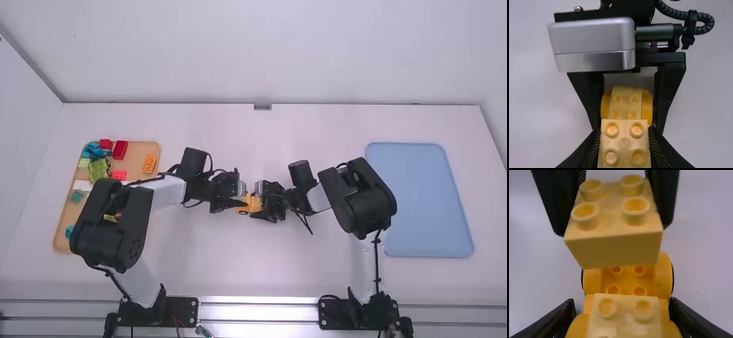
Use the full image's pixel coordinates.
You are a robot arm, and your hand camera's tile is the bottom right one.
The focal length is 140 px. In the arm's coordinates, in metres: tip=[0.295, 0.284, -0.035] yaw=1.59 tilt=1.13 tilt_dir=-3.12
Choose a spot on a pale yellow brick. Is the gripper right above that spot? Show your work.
Pale yellow brick: pixel (624, 311)
Spot straight below the gripper: (622, 305)
Offset right in the picture ≈ 0.001 m
Offset up in the picture ≈ -0.013 m
Picture right, in the arm's axes = (cos(yaw), sin(yaw)) = (cos(1.59), sin(1.59)) = (-0.019, 1.000)
Picture up, in the arm's axes = (-sin(yaw), cos(yaw)) = (-1.000, -0.019)
Move = offset right × picture right + offset up × picture up = 0.001 × (-0.019, 1.000) + (-0.013) × (-1.000, -0.019) = (0.013, 0.001) m
Target = tip + move = (0.295, 0.284) + (0.013, 0.001) = (0.308, 0.285) m
Length of the move = √(0.013² + 0.001²) = 0.013 m
Lined up (within 0.02 m)? 0.013 < 0.02, so yes
